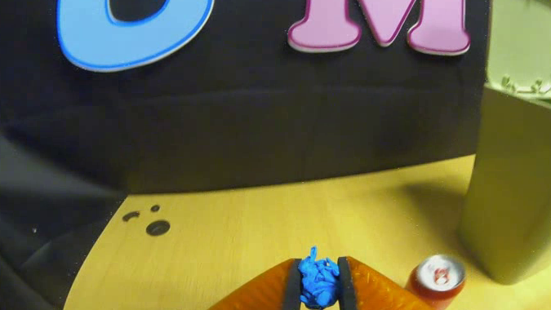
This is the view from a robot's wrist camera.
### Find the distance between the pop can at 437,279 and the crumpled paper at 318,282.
0.164 m

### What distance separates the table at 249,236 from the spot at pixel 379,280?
0.353 m

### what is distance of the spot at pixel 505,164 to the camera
0.241 m

